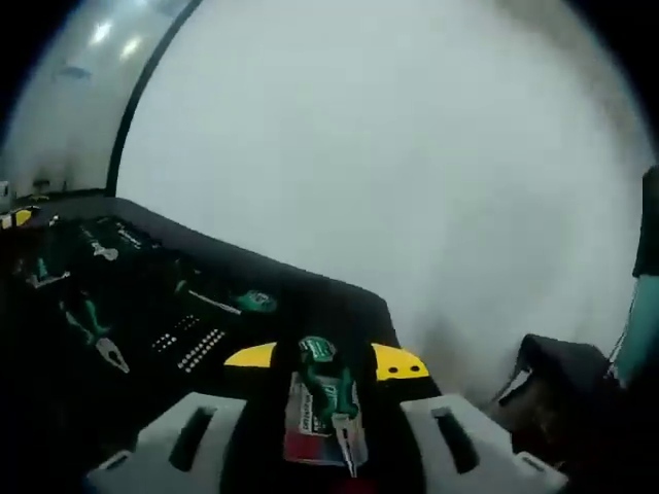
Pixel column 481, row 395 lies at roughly 61.8 cm from the camera.
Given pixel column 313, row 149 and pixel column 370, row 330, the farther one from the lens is pixel column 313, row 149.
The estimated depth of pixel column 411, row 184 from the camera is 50.7 cm.
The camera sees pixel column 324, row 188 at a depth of 54.0 cm.
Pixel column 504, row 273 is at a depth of 50.6 cm.
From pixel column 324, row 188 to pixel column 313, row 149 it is 10.9 cm.
